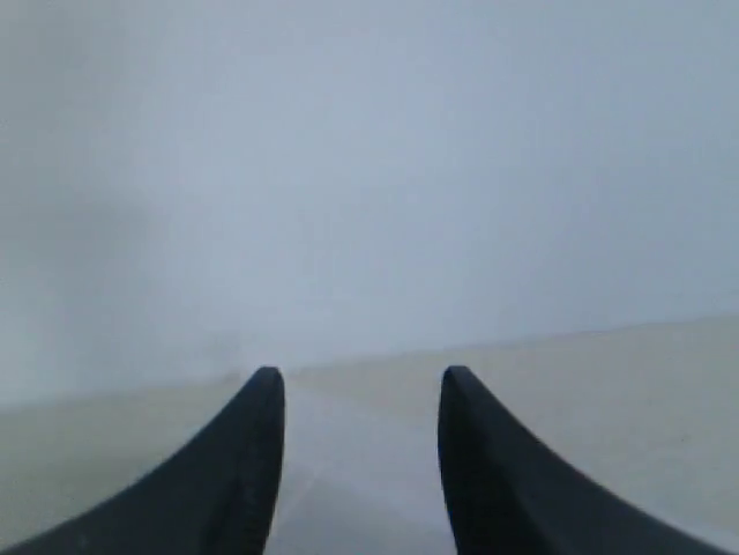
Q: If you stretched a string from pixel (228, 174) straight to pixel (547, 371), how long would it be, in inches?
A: approx 14.2 inches
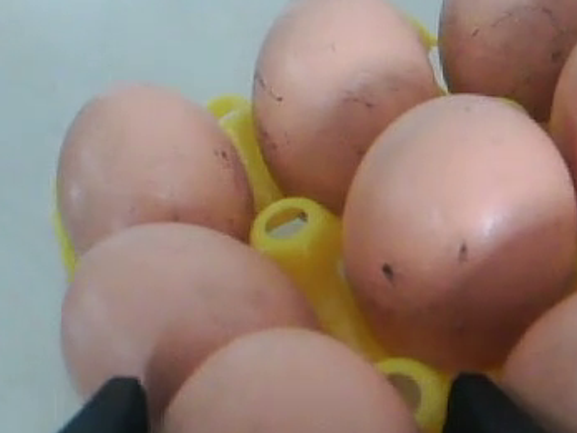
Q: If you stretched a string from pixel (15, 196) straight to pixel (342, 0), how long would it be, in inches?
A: approx 6.4 inches
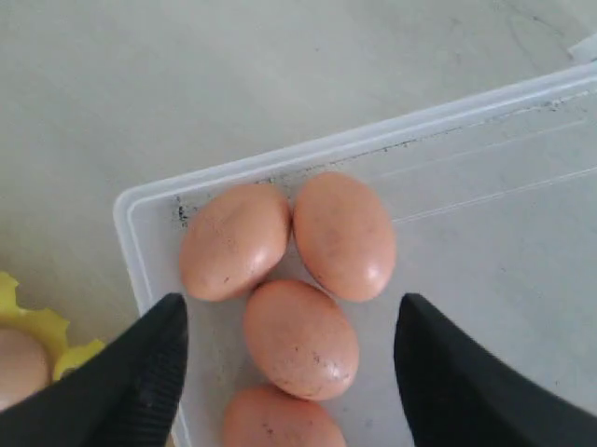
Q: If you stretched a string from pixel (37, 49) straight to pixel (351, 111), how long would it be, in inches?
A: approx 6.3 inches
